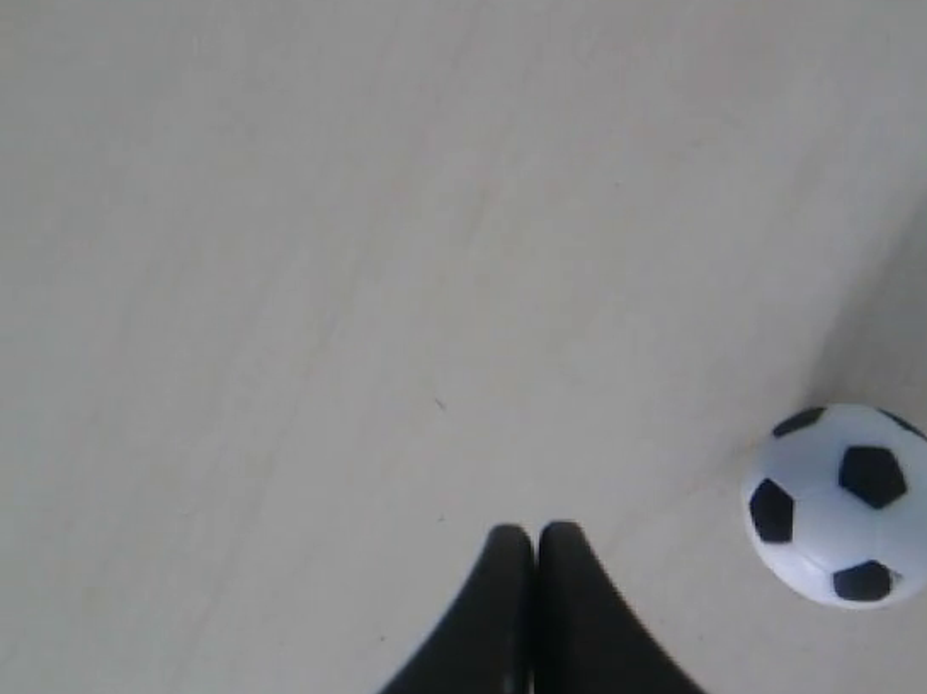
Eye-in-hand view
- Does aligning the hand with the ball at (851, 504) involve moving right? (Y/N)
= Y
